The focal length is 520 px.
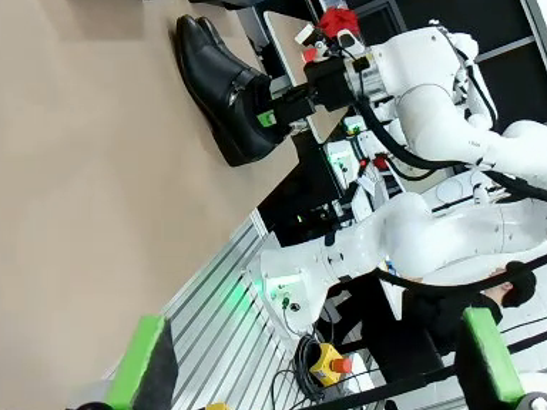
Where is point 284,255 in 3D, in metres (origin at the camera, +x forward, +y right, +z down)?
(1.123, 0.022, 0.110)

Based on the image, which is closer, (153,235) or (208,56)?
(153,235)

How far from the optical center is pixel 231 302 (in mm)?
972

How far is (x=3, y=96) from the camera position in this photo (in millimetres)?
423

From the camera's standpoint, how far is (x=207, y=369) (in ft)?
2.69

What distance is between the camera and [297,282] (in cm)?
109.1

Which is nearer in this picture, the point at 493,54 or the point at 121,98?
the point at 121,98

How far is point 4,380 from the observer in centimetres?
32.9

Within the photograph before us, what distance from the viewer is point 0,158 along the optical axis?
1.314 feet

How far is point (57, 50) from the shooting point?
0.52 m

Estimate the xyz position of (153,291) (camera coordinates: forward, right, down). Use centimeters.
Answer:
(54.4, -13.1, 9.3)

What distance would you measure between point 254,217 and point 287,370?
1.200 feet

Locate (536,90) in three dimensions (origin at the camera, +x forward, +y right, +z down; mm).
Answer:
(3960, 2246, -977)

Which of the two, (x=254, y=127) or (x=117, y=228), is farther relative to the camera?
(x=254, y=127)

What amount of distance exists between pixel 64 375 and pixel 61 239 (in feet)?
0.40

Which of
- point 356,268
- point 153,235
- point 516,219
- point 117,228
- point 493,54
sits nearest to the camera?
point 117,228

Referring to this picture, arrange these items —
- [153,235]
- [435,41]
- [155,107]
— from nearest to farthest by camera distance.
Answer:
[153,235] → [155,107] → [435,41]

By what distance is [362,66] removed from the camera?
79.3cm

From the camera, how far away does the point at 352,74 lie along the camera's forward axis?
0.79m

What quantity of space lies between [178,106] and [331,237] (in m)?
0.48

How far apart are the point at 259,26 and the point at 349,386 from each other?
4.631 ft

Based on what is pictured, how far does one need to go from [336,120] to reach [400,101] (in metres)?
1.67

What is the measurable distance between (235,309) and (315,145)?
1.19 m
